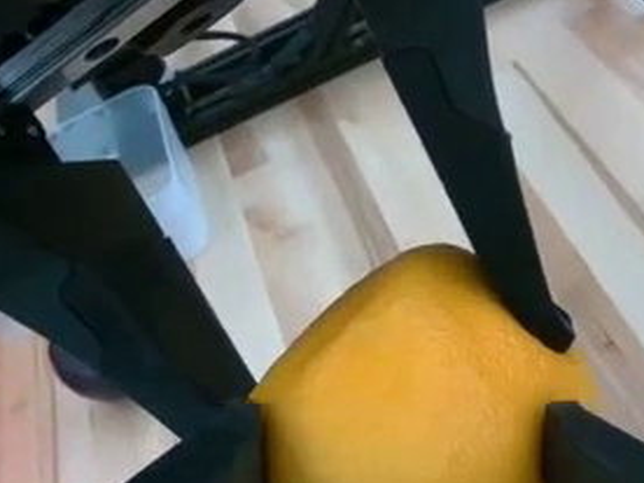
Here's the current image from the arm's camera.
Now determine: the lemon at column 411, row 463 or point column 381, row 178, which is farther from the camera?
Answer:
point column 381, row 178
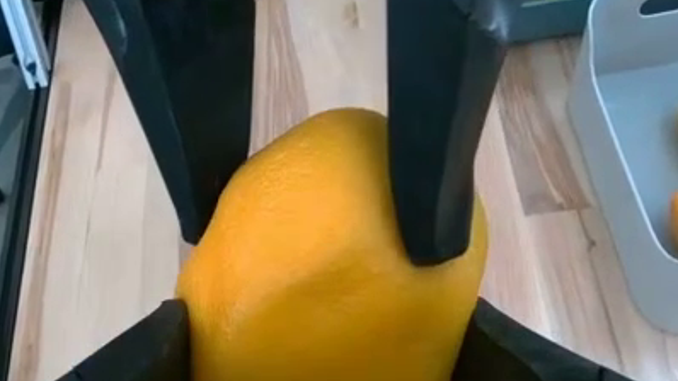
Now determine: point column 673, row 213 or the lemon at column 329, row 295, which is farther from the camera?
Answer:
point column 673, row 213
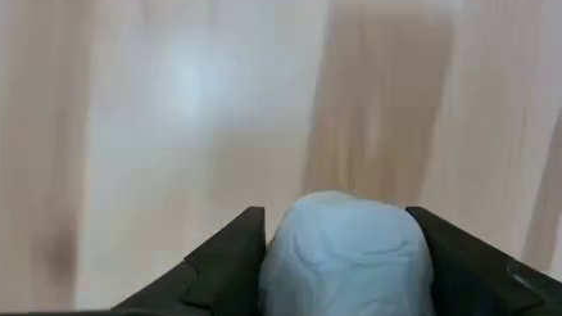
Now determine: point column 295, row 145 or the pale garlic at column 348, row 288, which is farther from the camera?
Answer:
point column 295, row 145
